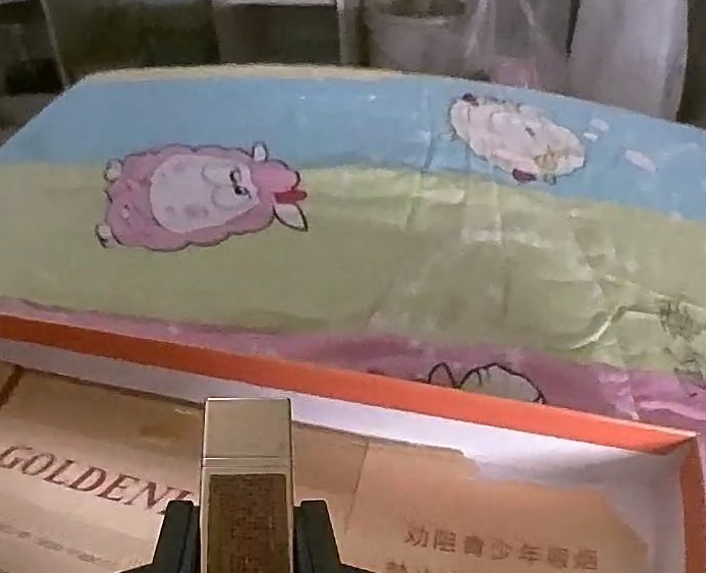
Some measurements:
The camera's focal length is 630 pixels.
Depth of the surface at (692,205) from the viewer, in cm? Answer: 34.3 cm.
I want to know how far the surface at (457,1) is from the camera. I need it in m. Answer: 1.698 m.
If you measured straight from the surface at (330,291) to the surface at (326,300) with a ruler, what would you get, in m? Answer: 0.006 m.
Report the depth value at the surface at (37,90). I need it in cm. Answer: 176.3 cm.
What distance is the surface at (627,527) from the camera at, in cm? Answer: 18.6 cm.
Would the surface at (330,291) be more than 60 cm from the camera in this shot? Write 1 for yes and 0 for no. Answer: 0
